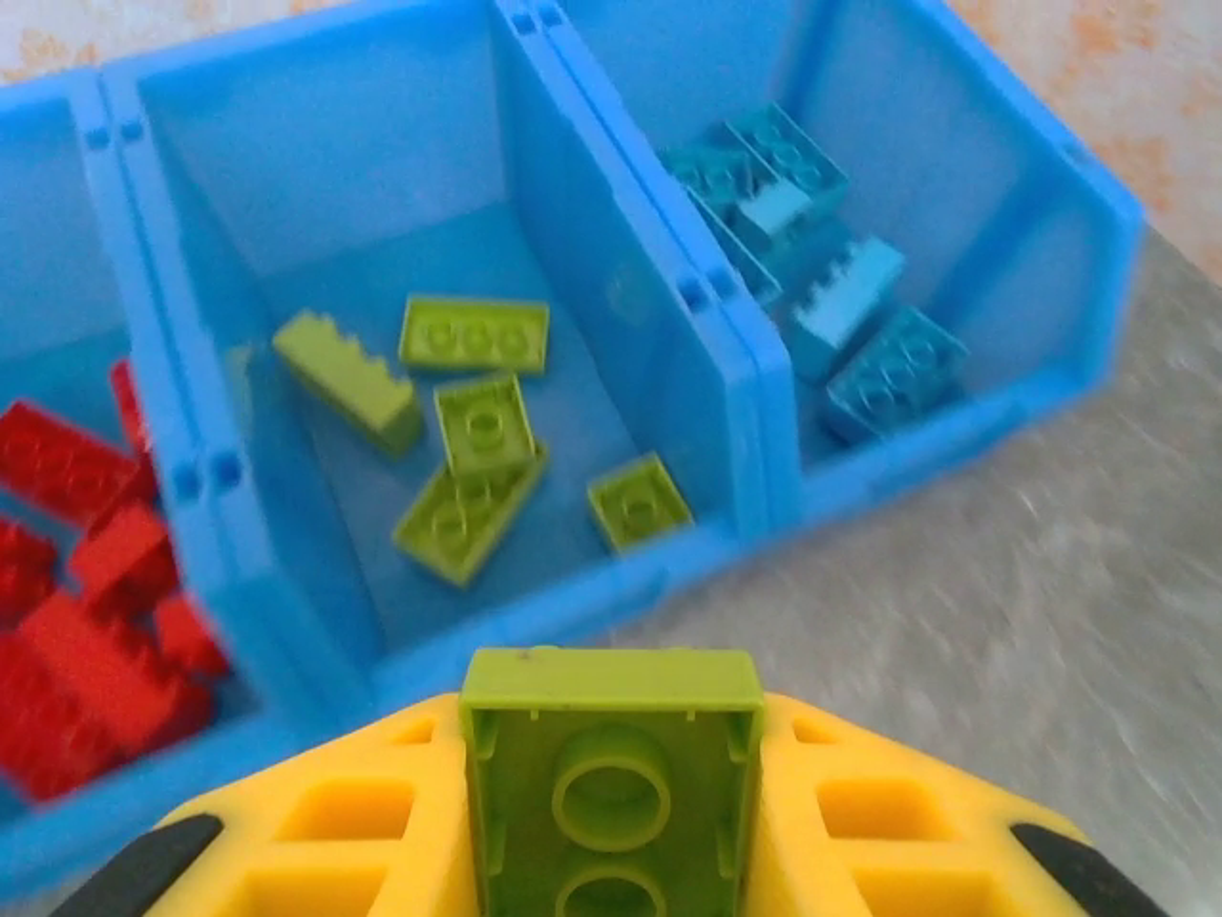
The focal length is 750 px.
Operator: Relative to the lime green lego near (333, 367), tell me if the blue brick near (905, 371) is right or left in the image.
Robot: Right
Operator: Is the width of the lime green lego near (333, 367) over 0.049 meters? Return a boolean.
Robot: False
